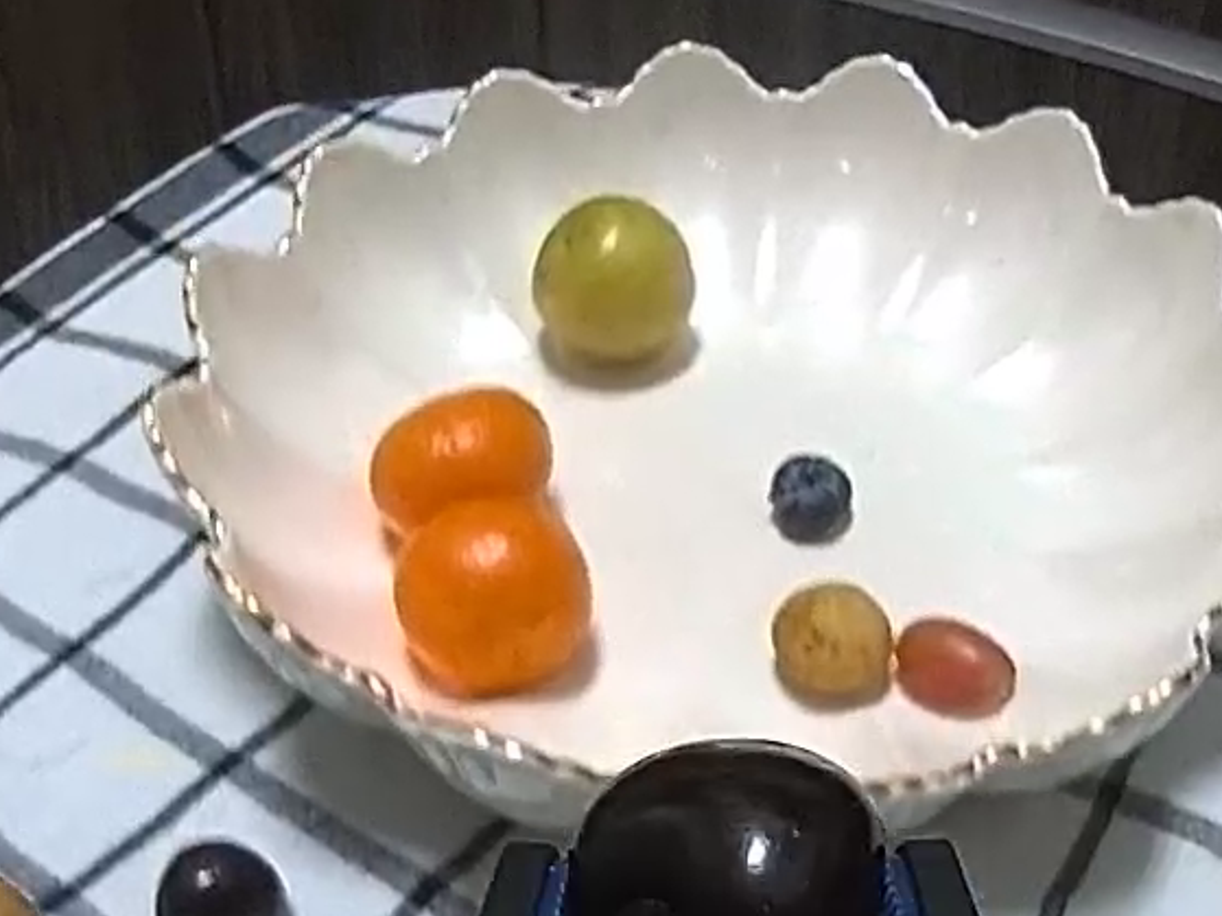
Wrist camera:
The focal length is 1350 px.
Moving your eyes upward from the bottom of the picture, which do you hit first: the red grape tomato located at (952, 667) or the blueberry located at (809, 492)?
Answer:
the red grape tomato
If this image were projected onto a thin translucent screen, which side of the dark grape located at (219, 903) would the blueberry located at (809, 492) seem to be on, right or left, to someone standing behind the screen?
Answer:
left
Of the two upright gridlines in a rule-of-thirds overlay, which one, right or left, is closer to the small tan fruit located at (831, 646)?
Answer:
right
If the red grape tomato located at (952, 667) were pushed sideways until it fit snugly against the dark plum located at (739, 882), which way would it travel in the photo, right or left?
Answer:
left
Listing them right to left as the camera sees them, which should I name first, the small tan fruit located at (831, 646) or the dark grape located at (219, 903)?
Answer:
the small tan fruit
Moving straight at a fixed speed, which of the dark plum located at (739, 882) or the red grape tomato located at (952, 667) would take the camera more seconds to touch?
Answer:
the red grape tomato
